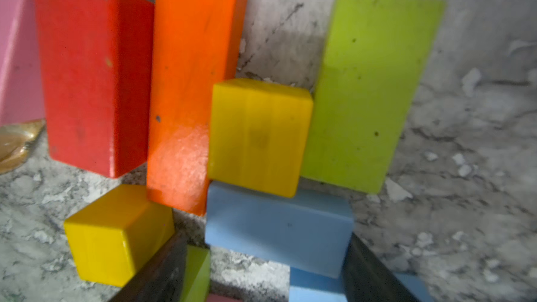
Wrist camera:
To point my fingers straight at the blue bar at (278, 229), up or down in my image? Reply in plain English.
Up, in the image.

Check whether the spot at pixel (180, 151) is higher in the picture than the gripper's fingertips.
Yes.

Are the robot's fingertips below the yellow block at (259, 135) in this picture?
Yes.

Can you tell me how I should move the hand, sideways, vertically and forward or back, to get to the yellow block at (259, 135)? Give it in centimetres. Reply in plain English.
Shift 0.2 centimetres to the left, 5.9 centimetres up and 0.9 centimetres back.

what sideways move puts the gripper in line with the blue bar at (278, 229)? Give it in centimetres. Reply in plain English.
Around 0.6 centimetres to the right.

